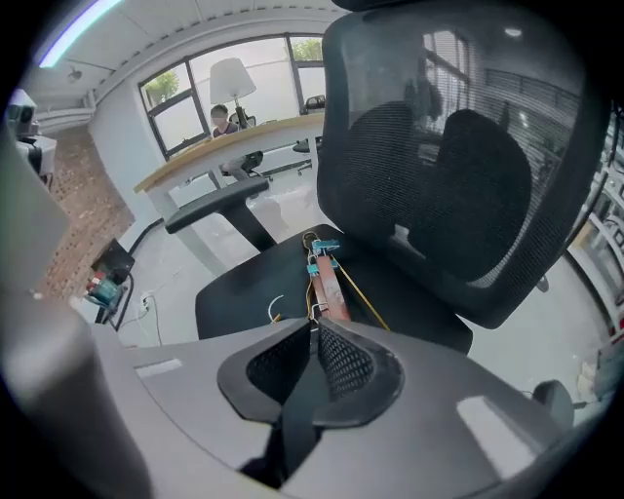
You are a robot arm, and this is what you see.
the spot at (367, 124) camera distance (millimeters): 207
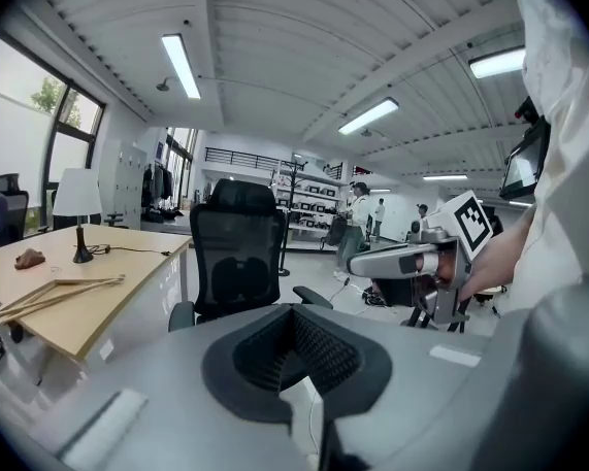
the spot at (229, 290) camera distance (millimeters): 746
